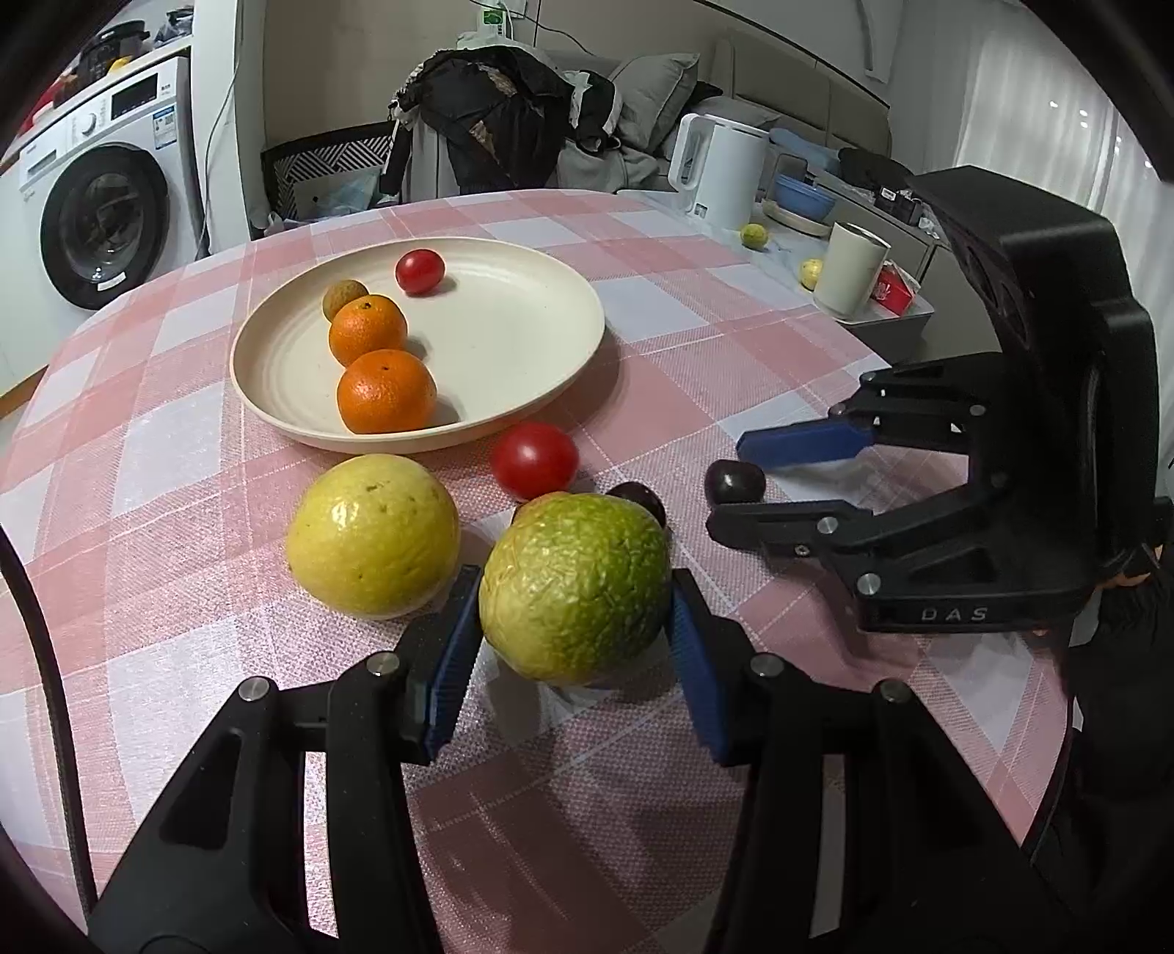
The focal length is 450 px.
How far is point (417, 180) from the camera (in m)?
1.03
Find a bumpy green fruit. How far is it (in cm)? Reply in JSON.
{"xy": [572, 558], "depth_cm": 9.7}
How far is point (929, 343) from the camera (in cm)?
87.2
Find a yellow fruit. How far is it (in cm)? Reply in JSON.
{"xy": [373, 535], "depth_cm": 10.4}
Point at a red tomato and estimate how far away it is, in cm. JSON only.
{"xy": [535, 460], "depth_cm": 14.4}
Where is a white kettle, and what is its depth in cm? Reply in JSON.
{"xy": [723, 176], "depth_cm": 68.2}
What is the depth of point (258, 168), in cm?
94.4
